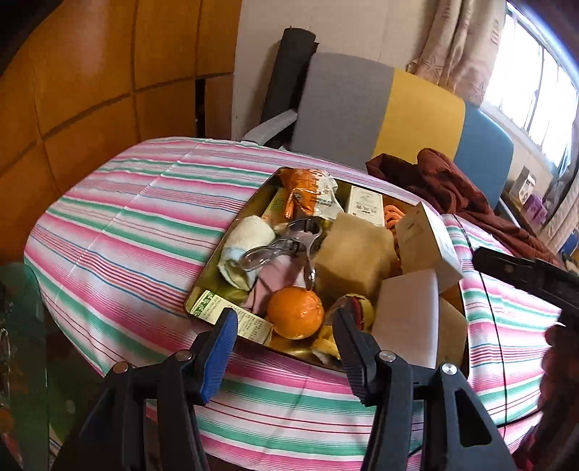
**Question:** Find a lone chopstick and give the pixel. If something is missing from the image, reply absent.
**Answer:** absent

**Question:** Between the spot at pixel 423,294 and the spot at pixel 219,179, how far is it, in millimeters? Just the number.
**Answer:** 362

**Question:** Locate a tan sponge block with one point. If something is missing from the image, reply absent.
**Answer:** 351,261

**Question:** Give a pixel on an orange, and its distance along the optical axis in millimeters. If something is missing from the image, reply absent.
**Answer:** 295,313, 173 millimeters

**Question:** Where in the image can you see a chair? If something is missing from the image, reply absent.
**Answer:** 380,109

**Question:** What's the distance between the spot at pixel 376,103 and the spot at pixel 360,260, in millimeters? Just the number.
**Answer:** 898

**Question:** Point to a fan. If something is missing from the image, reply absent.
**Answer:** absent

